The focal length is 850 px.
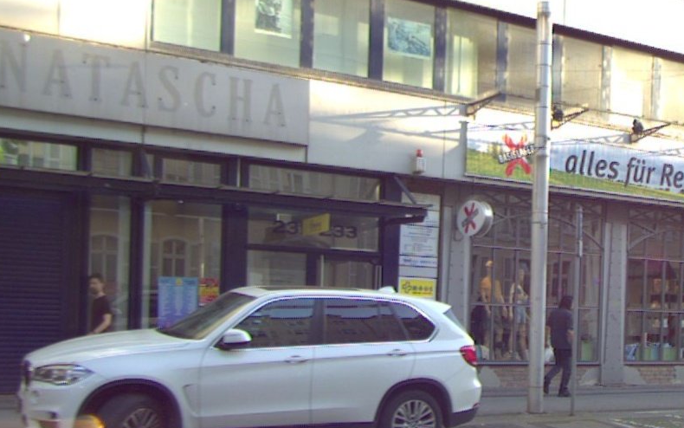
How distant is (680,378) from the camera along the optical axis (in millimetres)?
16751

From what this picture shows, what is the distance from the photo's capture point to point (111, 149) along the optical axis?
1375 centimetres

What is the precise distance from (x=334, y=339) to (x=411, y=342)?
886 millimetres

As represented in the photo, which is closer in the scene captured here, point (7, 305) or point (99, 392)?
point (99, 392)

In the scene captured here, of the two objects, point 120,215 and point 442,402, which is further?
point 120,215

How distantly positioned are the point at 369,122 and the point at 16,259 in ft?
18.9

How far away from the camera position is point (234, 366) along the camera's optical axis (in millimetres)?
8353

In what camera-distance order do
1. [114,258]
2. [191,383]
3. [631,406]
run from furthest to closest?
[114,258]
[631,406]
[191,383]

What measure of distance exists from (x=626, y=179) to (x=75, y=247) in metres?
10.2

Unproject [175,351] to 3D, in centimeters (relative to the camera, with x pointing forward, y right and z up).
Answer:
(823, -156, -125)

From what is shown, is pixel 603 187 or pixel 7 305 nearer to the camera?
pixel 7 305

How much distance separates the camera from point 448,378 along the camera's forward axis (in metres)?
9.23

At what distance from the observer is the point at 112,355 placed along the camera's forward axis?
8027 mm

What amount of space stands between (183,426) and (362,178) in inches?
322

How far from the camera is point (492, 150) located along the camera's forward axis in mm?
15361

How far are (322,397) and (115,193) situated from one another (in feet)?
20.3

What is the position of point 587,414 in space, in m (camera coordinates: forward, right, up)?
(11.61, 3.49, -2.72)

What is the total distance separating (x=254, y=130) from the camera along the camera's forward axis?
13.7m

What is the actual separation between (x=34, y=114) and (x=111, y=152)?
1.35 meters

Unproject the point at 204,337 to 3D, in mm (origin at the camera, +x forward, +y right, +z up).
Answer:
(8312, -1295, -1145)

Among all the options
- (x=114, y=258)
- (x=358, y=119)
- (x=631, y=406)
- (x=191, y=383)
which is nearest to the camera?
(x=191, y=383)

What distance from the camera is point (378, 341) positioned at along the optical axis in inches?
354

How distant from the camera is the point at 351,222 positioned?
15.7m
